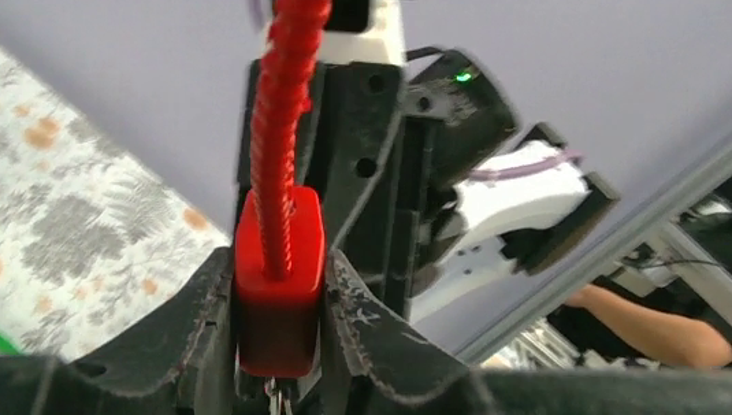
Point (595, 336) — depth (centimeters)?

About 152 cm.

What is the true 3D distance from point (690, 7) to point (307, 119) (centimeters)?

They're about 69 cm apart.

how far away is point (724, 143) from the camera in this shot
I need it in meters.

Approximately 0.78 m.

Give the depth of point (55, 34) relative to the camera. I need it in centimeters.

Approximately 81 cm.

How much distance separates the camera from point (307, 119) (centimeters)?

Its depth is about 21 cm.

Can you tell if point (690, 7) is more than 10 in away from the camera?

Yes

